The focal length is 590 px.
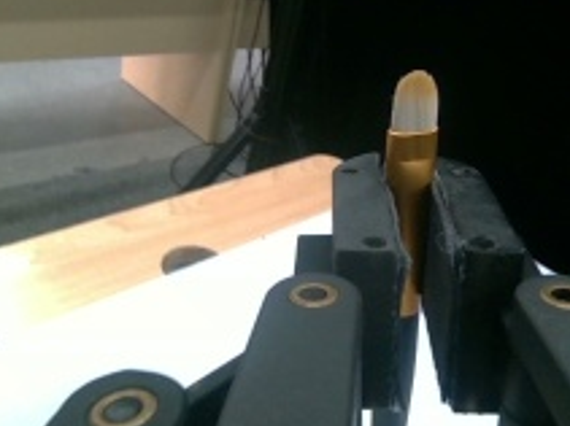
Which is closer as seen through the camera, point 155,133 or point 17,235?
point 17,235

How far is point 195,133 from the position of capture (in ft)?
6.941

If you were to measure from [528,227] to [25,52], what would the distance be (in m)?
1.279

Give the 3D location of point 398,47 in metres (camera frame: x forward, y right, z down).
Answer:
(1.315, 0.261, -0.381)

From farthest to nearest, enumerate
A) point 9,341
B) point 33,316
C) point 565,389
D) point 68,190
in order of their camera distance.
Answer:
1. point 68,190
2. point 33,316
3. point 9,341
4. point 565,389

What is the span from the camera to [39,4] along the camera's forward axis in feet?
4.847

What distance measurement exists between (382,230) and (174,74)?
2139mm

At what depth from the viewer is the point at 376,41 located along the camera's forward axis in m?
1.355

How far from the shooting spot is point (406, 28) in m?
1.293

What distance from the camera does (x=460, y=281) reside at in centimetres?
7.9

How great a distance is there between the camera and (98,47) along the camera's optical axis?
1646 millimetres

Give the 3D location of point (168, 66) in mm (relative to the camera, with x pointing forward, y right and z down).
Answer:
(2132, -408, -527)

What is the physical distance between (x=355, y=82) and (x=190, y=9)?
2.068ft

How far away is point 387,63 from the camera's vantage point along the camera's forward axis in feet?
4.428

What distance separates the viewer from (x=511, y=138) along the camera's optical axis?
1.176 metres

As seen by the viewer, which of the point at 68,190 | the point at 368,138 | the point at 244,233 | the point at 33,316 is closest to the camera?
the point at 33,316

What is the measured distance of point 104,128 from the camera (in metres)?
2.037

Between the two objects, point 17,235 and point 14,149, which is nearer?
point 17,235

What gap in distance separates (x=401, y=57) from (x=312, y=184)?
0.829 meters

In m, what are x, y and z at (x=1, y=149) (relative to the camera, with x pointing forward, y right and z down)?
(1.805, -0.827, -0.188)

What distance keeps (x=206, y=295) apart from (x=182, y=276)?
0.079ft

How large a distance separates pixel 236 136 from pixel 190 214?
1155 mm

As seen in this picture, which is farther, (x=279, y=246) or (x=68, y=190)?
(x=68, y=190)
